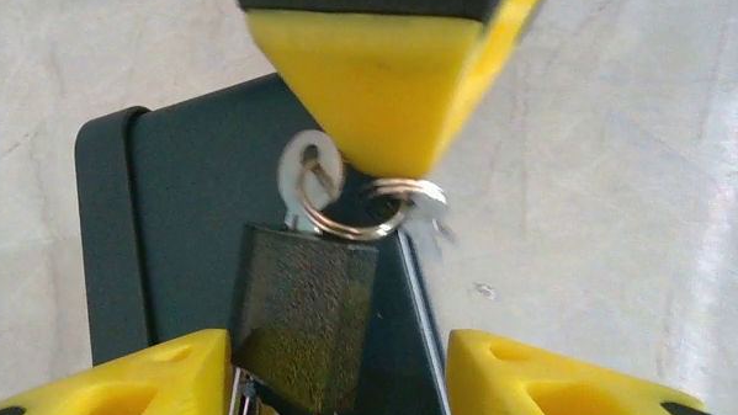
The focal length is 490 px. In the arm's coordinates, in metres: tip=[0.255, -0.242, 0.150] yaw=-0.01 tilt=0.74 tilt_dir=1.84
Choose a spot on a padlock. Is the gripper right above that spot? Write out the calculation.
Padlock: pixel (308, 320)
Where the gripper would land: (340, 355)
Error right in the picture ≈ -0.004 m
Error up in the picture ≈ 0.007 m
Picture right, in the arm's axes = (cos(yaw), sin(yaw)) = (cos(-0.01), sin(-0.01)) = (1.000, -0.010)
Picture up, in the arm's axes = (-sin(yaw), cos(yaw)) = (0.010, 1.000)
Move = error right * picture right + error up * picture up = -0.004 * (1.000, -0.010) + 0.007 * (0.010, 1.000) = (-0.004, 0.007) m
Target = tip + move = (0.255, -0.242) + (-0.004, 0.007) = (0.251, -0.235) m
Length of the move = sqrt((-0.004)^2 + 0.007^2) = 0.008 m
Lined up (within 0.02 m)? 0.008 < 0.02, so yes
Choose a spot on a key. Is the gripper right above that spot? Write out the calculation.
Key: pixel (308, 170)
Where the gripper would land: (340, 355)
Error right in the picture ≈ -0.008 m
Error up in the picture ≈ 0.039 m
Picture right, in the arm's axes = (cos(yaw), sin(yaw)) = (cos(-0.01), sin(-0.01)) = (1.000, -0.010)
Picture up, in the arm's axes = (-sin(yaw), cos(yaw)) = (0.010, 1.000)
Move = error right * picture right + error up * picture up = -0.008 * (1.000, -0.010) + 0.039 * (0.010, 1.000) = (-0.008, 0.039) m
Target = tip + move = (0.255, -0.242) + (-0.008, 0.039) = (0.247, -0.203) m
Length of the move = sqrt((-0.008)^2 + 0.039^2) = 0.040 m
Lined up (within 0.02 m)? 0.040 >= 0.02, so no
